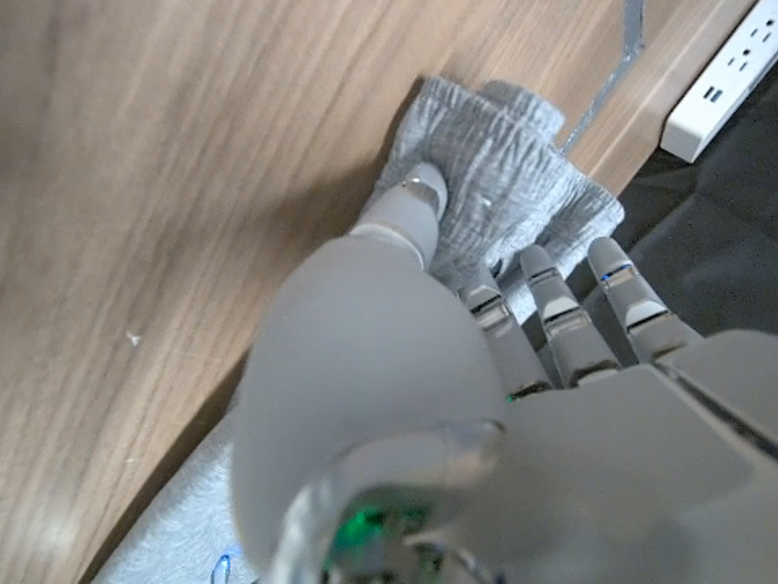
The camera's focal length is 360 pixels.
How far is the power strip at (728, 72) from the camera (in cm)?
37.6
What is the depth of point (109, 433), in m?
0.139
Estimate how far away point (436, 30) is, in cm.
13.0
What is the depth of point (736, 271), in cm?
42.5
